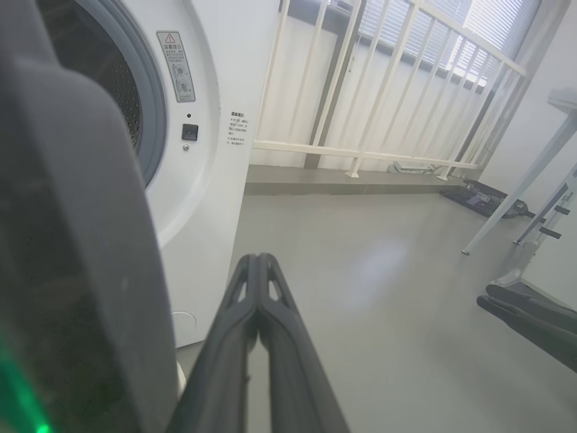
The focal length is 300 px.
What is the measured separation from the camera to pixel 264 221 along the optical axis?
1.20 m

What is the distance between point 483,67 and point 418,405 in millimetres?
1910

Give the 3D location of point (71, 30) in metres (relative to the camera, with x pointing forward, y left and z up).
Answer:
(0.277, 0.223, 0.192)

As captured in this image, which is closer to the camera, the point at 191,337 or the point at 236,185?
the point at 236,185

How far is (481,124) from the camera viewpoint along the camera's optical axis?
2.03 metres

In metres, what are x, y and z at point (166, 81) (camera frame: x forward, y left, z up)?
(0.347, 0.149, 0.165)

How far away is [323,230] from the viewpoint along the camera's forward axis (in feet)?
4.08

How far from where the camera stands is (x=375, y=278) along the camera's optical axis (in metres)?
1.02

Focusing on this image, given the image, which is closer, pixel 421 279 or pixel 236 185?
pixel 236 185

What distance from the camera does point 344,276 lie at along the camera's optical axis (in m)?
0.99

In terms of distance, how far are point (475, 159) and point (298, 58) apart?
1574 millimetres

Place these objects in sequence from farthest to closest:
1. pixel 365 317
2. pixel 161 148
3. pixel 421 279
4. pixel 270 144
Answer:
pixel 270 144, pixel 421 279, pixel 365 317, pixel 161 148

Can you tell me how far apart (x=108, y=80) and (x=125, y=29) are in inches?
2.40

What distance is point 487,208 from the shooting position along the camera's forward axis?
6.174 feet

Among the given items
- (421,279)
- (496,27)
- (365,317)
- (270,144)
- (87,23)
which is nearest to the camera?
(87,23)

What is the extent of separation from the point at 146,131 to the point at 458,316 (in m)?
1.00

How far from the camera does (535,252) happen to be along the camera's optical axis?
1084 millimetres

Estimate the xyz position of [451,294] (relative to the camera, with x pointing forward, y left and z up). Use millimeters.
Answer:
(1039, -544, -263)

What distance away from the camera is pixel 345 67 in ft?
4.58

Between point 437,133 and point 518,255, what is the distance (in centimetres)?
81.2

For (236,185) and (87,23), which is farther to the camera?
(236,185)

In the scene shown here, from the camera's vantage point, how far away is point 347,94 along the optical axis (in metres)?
1.48

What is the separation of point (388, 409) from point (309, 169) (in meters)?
1.29
